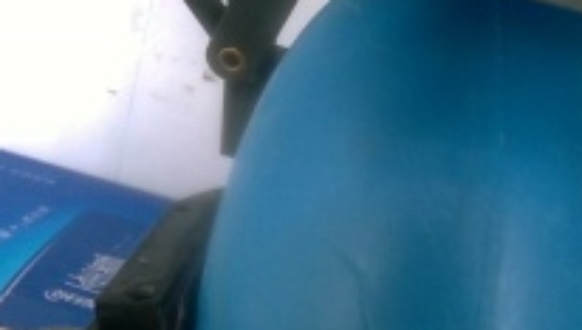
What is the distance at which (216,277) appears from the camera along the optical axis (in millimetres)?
78

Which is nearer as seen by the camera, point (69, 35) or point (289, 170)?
point (289, 170)

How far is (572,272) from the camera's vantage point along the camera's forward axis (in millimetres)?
64

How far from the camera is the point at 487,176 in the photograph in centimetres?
6.7

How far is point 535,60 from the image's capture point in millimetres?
73

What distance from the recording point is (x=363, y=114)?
7.3 cm

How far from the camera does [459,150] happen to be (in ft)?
0.225

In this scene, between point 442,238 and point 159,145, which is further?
point 159,145

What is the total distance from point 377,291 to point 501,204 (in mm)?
17

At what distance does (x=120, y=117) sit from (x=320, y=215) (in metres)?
0.323

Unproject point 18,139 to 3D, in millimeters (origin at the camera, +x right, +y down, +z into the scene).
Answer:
(-165, -15, 388)

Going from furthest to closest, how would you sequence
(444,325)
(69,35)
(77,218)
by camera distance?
(69,35)
(77,218)
(444,325)

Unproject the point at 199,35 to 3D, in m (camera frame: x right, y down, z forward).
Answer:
(-0.050, -0.073, 0.354)

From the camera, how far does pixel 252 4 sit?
139mm

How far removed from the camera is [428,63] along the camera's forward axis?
0.239 feet

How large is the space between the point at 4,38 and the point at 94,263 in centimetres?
16.4

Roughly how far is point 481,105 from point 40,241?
0.265 m

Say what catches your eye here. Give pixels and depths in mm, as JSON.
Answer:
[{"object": "bottle", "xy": [436, 263], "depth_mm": 65}]
